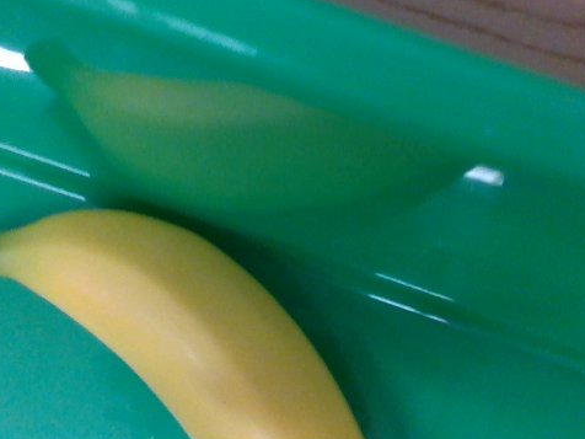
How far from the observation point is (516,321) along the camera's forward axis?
8.02 inches

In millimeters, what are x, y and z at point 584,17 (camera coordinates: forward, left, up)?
(223, -86, 59)

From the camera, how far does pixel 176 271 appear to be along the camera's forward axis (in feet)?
0.591

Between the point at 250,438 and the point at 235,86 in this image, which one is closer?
the point at 235,86

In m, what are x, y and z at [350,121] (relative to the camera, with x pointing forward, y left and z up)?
(0.092, -0.007, 0.012)

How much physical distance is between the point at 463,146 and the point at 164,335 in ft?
0.346

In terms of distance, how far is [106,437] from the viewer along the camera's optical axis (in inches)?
8.14

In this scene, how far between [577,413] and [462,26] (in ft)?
0.380

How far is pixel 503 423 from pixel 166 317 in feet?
0.335

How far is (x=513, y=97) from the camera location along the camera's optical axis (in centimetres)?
8.7

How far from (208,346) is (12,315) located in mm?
67

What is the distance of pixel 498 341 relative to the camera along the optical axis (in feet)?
0.701

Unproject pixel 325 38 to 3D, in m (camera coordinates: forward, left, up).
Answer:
(0.087, -0.004, 0.021)

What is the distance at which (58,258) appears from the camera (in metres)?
0.181

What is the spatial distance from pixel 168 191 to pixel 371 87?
10.9cm

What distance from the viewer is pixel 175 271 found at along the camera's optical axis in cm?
18.0

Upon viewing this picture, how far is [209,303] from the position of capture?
0.584 feet

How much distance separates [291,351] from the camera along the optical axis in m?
0.183

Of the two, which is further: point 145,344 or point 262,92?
point 145,344

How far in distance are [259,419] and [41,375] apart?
7.1cm

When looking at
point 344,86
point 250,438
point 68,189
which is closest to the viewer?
point 344,86

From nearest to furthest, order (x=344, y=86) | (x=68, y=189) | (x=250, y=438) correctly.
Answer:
(x=344, y=86) → (x=250, y=438) → (x=68, y=189)

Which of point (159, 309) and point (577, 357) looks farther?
point (577, 357)
